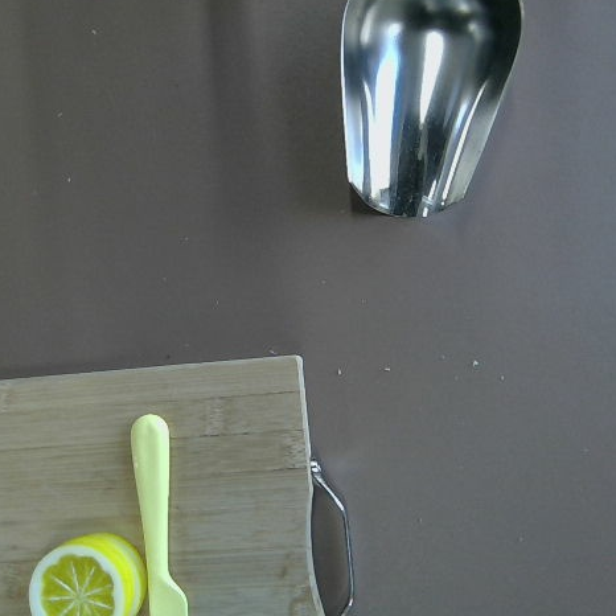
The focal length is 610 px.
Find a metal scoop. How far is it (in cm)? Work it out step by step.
Location: (427, 89)
Edges: (341, 99), (502, 99)
Apparent size = 502 - 341 = 161 px
True size ≈ 8.9 cm
Distance from the camera = focal length · true size / apparent size = 610 · 8.9 / 161 = 33.7 cm
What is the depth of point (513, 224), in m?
0.36
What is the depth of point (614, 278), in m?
0.36
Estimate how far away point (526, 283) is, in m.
0.36
